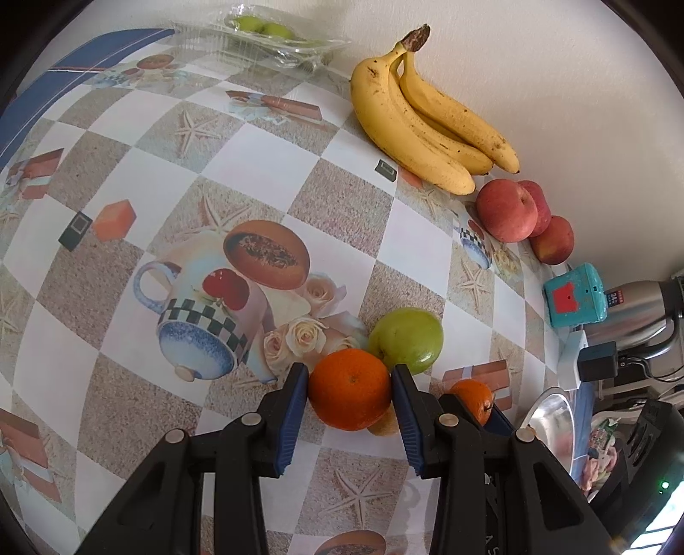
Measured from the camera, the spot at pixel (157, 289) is 11 centimetres away.
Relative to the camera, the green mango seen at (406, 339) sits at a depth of 13 centimetres.
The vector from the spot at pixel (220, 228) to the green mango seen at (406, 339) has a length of 12 centimetres.
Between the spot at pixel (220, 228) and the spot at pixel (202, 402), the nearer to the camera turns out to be the spot at pixel (202, 402).
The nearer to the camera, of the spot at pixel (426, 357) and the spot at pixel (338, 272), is the spot at pixel (426, 357).
